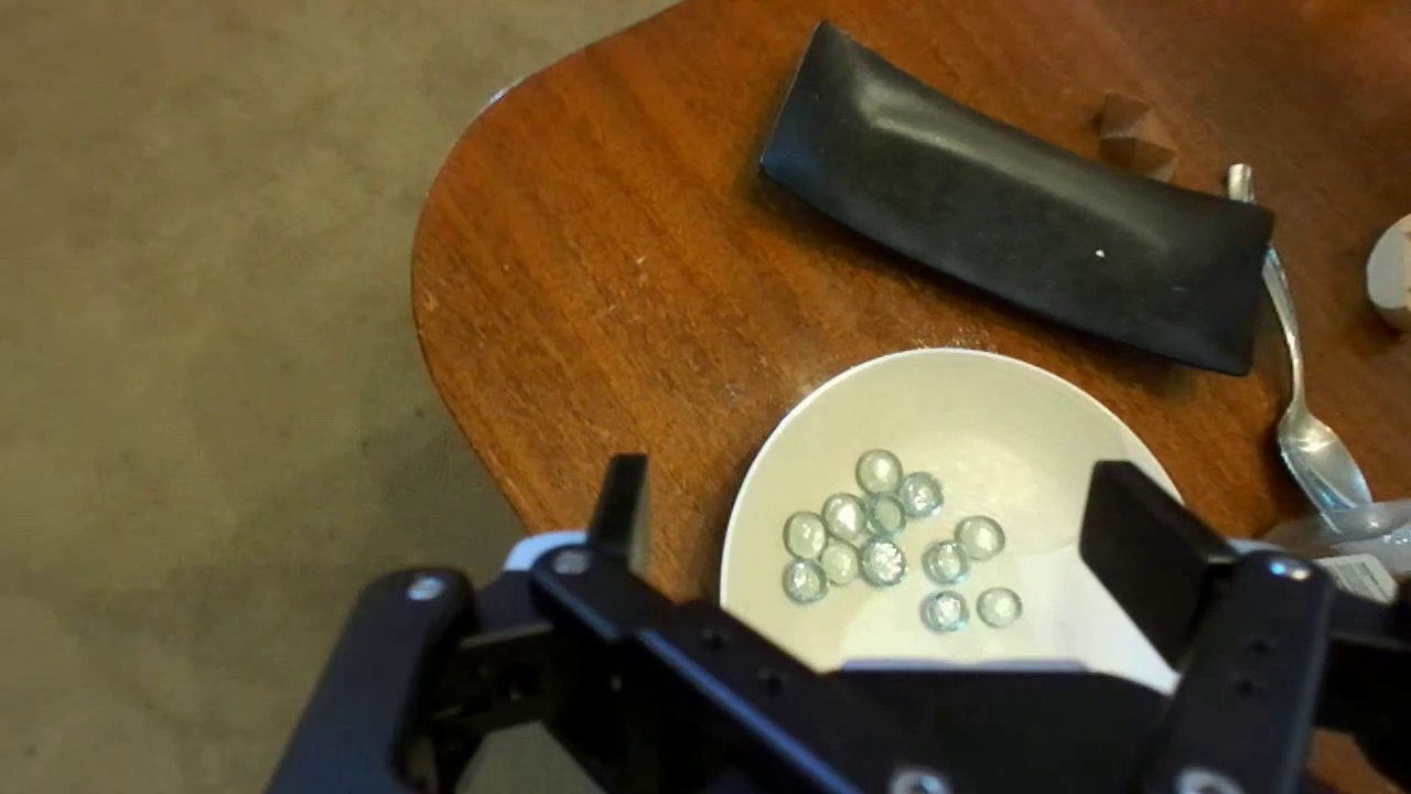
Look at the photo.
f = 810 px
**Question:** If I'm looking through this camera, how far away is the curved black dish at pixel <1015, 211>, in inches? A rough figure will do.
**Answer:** 16 in

